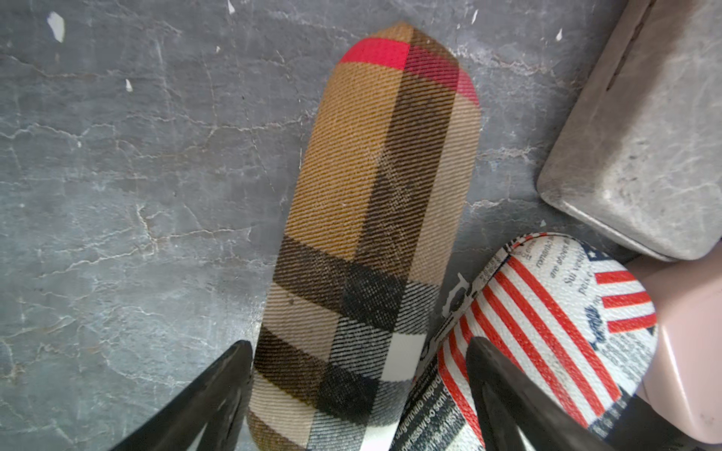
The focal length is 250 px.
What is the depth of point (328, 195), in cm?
8.1
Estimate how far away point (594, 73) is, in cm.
10.8
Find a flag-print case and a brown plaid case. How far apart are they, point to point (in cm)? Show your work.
Flag-print case: pixel (547, 312), depth: about 9.3 cm
Brown plaid case: pixel (371, 234), depth: about 8.0 cm
Offset across the image: about 7.1 cm
Depth offset = 9.3 - 8.0 = 1.3 cm
Distance = sqrt(offset across the image^2 + depth offset^2) = sqrt(7.1^2 + 1.3^2) = 7.2 cm
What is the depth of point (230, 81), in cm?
11.0
